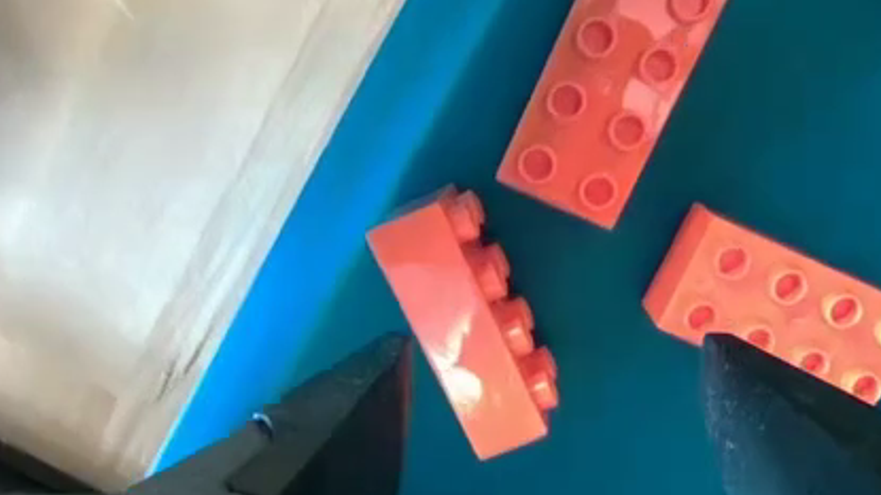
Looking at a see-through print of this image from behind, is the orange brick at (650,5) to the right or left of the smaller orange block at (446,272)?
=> Left
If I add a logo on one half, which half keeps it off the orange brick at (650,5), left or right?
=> Left
